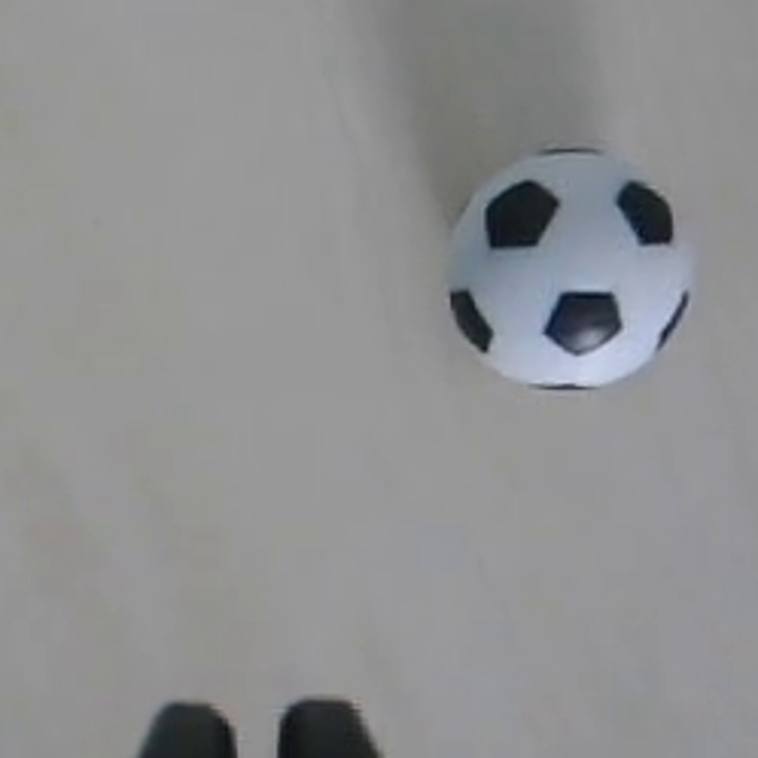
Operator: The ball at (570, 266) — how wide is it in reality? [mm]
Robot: approximately 35 mm
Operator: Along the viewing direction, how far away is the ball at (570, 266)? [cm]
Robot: approximately 20.7 cm
